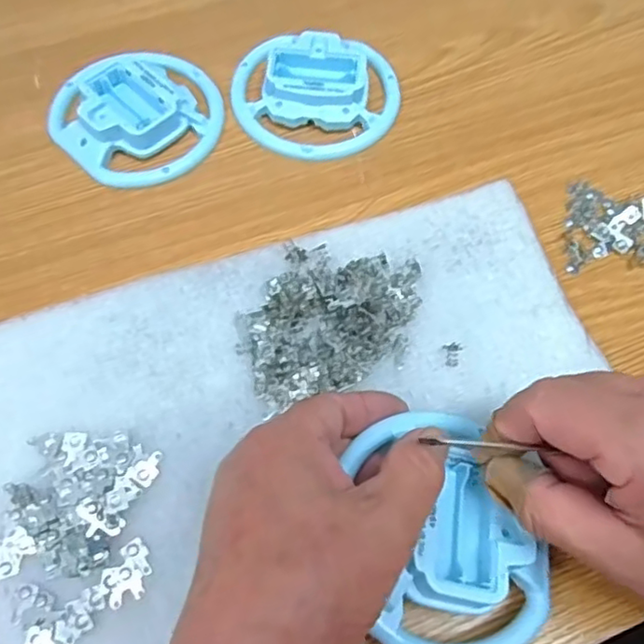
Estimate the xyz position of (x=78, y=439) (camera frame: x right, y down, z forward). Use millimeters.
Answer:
(-114, 55, 283)

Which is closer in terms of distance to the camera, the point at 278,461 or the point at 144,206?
the point at 278,461

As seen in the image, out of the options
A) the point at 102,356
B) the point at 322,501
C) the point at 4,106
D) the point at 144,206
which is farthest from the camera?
the point at 4,106

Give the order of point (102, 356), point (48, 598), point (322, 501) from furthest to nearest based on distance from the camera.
point (102, 356) → point (48, 598) → point (322, 501)

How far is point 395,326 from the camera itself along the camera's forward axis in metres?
0.314

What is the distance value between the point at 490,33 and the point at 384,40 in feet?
0.248

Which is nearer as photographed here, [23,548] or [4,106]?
[23,548]

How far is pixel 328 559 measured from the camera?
18.6 cm

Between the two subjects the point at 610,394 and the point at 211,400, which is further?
the point at 211,400

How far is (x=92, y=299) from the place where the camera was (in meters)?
0.320

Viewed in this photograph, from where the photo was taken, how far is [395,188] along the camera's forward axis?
36.8 centimetres

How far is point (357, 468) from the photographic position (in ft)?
0.862

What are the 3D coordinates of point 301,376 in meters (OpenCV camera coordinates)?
(-0.010, 0.027, 0.297)

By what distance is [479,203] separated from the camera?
357 millimetres

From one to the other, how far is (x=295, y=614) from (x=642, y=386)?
14.0cm

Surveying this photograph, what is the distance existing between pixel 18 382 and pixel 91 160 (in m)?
0.142

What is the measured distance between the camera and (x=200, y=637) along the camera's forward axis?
0.179 m

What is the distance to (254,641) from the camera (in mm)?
174

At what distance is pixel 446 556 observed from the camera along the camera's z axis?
24.7 centimetres

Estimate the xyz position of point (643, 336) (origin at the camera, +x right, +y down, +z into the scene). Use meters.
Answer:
(0.172, 0.008, 0.333)

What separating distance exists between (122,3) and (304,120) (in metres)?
0.170

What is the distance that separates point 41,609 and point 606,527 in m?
0.225

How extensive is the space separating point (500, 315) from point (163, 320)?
0.575 ft
